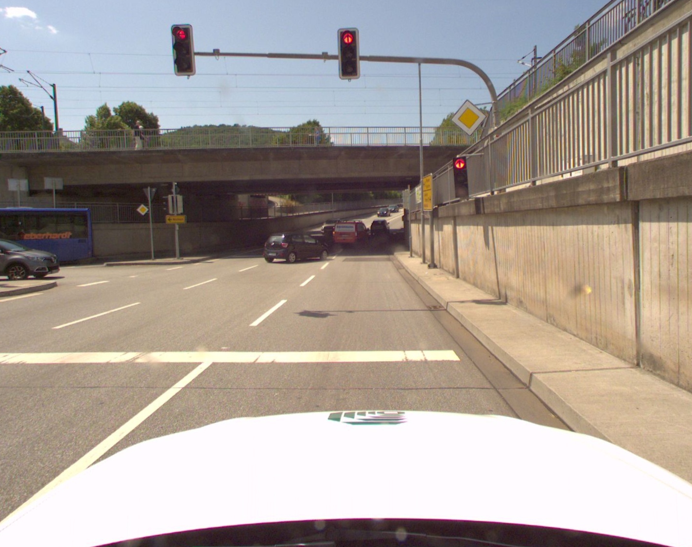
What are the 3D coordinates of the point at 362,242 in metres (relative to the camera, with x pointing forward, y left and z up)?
(34.45, -1.23, 2.27)

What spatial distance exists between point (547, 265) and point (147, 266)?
20.3 meters

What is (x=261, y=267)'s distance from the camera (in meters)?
20.4

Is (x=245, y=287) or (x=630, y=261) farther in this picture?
(x=245, y=287)

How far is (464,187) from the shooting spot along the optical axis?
10379 millimetres

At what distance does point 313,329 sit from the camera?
24.9ft

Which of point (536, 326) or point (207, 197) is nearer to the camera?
point (536, 326)

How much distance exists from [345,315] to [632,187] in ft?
18.0

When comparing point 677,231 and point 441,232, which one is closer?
point 677,231

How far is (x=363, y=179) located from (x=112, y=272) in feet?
66.2

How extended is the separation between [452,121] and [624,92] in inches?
222

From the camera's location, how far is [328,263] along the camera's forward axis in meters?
22.2

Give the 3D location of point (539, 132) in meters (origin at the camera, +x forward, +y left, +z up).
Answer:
(6.91, -2.94, 2.11)

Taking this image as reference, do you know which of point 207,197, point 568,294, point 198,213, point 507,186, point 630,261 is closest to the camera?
point 630,261

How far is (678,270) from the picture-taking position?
3905mm

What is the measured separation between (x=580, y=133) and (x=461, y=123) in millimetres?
4950

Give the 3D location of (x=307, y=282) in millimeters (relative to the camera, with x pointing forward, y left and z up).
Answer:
(14482, 1143, -251)

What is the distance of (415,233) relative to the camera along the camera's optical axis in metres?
24.9

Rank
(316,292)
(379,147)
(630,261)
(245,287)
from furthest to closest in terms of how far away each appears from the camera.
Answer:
(379,147) > (245,287) > (316,292) > (630,261)

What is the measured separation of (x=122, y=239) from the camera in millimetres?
30303

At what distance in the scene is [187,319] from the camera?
8.64m

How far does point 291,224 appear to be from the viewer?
57.8 metres

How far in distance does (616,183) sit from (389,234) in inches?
1819
